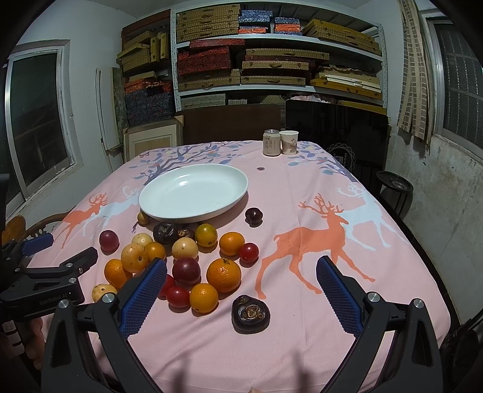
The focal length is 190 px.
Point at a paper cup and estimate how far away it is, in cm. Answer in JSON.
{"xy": [289, 137], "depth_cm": 62.7}
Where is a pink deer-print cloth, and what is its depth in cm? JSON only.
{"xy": [317, 212], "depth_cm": 35.5}
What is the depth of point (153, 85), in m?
1.458
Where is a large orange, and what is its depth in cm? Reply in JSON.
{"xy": [223, 273], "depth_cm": 21.6}
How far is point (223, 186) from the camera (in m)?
0.459
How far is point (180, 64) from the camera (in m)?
1.104
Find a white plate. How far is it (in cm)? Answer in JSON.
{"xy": [196, 193], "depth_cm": 44.0}
